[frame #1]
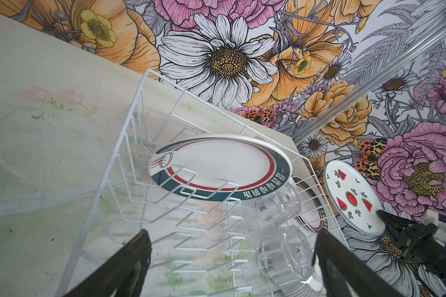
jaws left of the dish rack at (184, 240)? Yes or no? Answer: no
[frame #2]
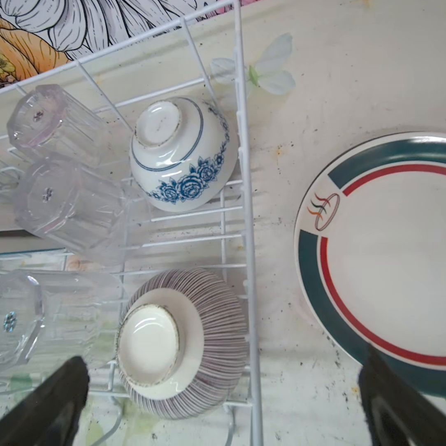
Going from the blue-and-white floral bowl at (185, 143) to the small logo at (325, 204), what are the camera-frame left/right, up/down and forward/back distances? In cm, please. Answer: 12.2 centimetres to the right / 4.8 centimetres down / 1.2 centimetres forward
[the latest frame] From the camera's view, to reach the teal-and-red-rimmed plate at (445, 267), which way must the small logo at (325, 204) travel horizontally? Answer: right
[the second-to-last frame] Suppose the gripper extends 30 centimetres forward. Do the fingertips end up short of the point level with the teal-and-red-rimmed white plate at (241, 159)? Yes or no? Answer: no
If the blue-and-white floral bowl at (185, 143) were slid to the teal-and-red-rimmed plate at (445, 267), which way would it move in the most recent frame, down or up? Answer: down
